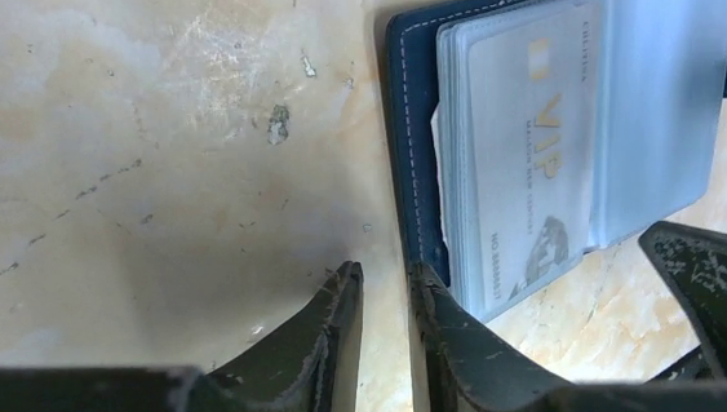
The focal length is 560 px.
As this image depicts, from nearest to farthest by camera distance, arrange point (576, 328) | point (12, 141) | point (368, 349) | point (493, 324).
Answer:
point (12, 141) → point (368, 349) → point (493, 324) → point (576, 328)

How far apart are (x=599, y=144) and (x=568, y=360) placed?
4.03 inches

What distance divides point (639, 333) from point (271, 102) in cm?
23.0

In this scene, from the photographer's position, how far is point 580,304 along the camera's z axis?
0.752ft

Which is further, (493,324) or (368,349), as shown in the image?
(493,324)

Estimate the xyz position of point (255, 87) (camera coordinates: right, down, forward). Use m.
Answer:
(-0.024, -0.026, 0.123)

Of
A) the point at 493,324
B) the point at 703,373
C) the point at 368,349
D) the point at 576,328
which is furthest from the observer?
the point at 703,373

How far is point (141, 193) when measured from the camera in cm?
11.5

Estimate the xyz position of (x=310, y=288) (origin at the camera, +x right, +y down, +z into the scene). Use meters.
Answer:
(-0.014, 0.022, 0.147)

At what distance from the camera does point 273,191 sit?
0.133 m

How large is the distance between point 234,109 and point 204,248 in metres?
0.032

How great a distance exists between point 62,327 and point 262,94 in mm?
63

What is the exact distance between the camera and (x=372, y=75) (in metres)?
0.139

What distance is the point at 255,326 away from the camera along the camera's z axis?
14.0 cm

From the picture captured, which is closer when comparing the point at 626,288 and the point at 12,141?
the point at 12,141

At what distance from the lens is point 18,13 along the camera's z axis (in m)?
0.095

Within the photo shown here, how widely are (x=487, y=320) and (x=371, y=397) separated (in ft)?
0.146

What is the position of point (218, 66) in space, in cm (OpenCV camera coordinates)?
(-3.0, -2.9, 11.7)

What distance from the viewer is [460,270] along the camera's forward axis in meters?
0.165

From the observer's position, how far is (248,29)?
118 millimetres

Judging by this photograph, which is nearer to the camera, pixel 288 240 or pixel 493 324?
pixel 288 240

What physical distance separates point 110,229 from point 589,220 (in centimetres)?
15.8

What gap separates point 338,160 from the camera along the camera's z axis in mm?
141
